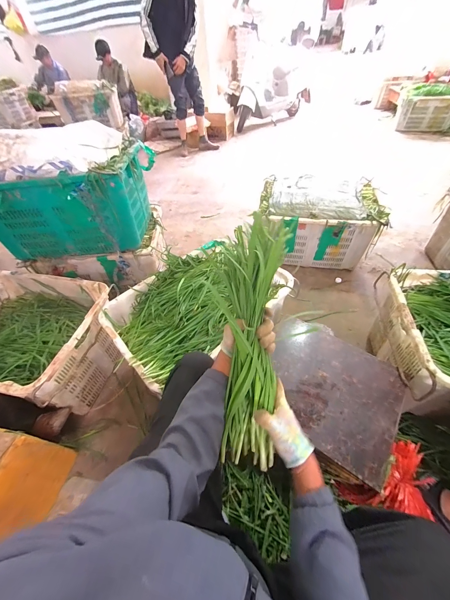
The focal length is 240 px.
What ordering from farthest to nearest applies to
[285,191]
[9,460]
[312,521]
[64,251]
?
[285,191] > [64,251] > [9,460] > [312,521]

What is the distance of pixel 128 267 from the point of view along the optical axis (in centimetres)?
124.1

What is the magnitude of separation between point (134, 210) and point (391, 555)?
130.2 cm

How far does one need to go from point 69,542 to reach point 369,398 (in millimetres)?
803

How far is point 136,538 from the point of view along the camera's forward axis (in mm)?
248

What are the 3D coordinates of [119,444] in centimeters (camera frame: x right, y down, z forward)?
(-41.4, 56.6, 94.0)

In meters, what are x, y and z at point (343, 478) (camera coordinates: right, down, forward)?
(0.380, 0.570, 0.765)

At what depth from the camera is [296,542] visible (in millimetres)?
370

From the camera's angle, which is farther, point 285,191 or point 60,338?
point 285,191

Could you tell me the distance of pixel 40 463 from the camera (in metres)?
0.745

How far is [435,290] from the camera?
919 mm

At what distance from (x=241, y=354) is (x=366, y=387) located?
21.74 inches

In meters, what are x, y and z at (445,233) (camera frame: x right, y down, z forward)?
(1.231, -0.370, 1.334)

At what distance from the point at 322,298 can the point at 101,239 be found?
123.5 cm

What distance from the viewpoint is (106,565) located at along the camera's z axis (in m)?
0.205

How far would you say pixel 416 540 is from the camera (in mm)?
430

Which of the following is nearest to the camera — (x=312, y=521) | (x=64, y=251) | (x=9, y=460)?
(x=312, y=521)

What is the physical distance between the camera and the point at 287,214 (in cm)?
127.4

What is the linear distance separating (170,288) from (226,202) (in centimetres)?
149.1

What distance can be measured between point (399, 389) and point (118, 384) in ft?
3.612

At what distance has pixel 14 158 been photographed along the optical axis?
2.912ft

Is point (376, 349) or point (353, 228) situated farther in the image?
point (353, 228)
